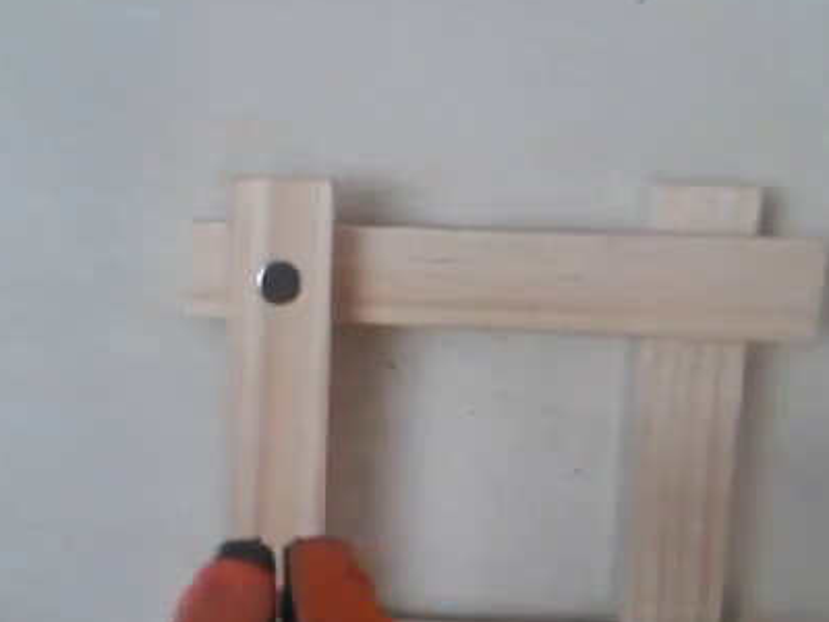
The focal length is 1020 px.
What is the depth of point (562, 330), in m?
0.185
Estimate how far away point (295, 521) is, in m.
0.189
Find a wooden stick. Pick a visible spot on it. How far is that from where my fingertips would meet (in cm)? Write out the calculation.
Where the fingertips would meet: pixel (285, 615), depth ≈ 12.0 cm
Wooden stick: pixel (401, 276), depth ≈ 18.4 cm
Ahead = object depth - fingertip depth = 18.4 - 12.0 = 6.4 cm
Right of the fingertips ≈ 2.1 cm
Down from the fingertips ≈ -4.4 cm
Distance = √(ahead² + right² + down²) = √(6.4² + 2.1² + (-4.4)²) = 8.0 cm
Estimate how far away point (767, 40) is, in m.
0.187
